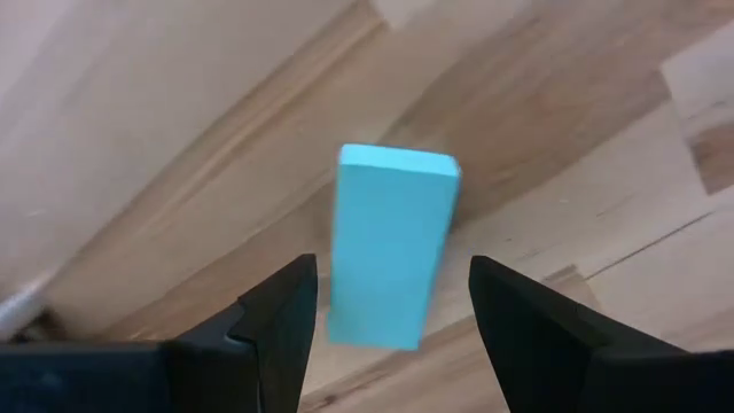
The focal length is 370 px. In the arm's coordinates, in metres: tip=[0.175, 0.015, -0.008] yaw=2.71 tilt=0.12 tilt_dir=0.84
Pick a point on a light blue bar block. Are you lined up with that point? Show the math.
Light blue bar block: pixel (390, 248)
Spot straight below the gripper: (403, 274)
Gap right in the picture ≈ -0.005 m
Gap up in the picture ≈ 0.012 m
Picture right, in the arm's axes = (cos(yaw), sin(yaw)) = (cos(2.71), sin(2.71)) = (-0.908, 0.418)
Picture up, in the arm's axes = (-sin(yaw), cos(yaw)) = (-0.418, -0.908)
Move = gap right * picture right + gap up * picture up = -0.005 * (-0.908, 0.418) + 0.012 * (-0.418, -0.908) = (0.000, -0.013) m
Goal = tip + move = (0.175, 0.015) + (0.000, -0.013) = (0.175, 0.002) m
Distance to move = sqrt(0.000^2 + (-0.013)^2) = 0.013 m
Lined up (within 0.02 m)? 0.013 < 0.02, so yes
